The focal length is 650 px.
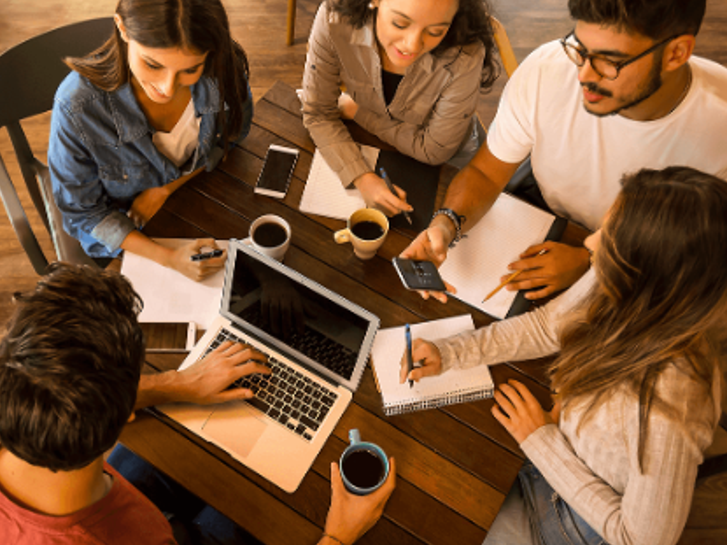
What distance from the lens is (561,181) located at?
183cm

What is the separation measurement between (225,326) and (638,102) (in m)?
1.09

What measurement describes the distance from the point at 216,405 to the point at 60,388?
0.49 m

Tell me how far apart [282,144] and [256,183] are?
6.1 inches

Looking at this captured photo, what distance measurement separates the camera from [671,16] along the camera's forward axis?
1.33m

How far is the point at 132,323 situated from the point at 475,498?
764 millimetres

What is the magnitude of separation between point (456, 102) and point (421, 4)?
0.34m

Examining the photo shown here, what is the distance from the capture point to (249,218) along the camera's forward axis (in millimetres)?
1600

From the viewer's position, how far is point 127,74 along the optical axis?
1.49m

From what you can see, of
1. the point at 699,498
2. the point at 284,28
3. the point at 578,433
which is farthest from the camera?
the point at 284,28

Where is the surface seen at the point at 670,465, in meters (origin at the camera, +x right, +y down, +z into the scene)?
(0.55, 0.35, 1.23)

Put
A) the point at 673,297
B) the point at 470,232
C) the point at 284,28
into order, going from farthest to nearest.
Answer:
the point at 284,28 > the point at 470,232 > the point at 673,297

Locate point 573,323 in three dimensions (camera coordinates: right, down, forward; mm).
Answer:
(430, 103, 1370)

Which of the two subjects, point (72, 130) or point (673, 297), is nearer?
point (673, 297)

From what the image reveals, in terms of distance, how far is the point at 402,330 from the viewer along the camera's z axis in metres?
1.49

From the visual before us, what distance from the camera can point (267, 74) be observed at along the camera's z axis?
3.01m

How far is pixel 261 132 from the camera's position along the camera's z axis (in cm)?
175

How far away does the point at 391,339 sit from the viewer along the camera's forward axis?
147 cm

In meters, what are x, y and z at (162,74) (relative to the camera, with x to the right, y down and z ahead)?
(-0.45, -0.45, 1.42)

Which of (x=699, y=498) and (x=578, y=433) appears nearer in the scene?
(x=578, y=433)

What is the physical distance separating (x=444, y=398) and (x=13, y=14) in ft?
9.77

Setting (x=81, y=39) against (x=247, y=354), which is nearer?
(x=247, y=354)

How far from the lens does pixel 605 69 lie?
4.75 feet
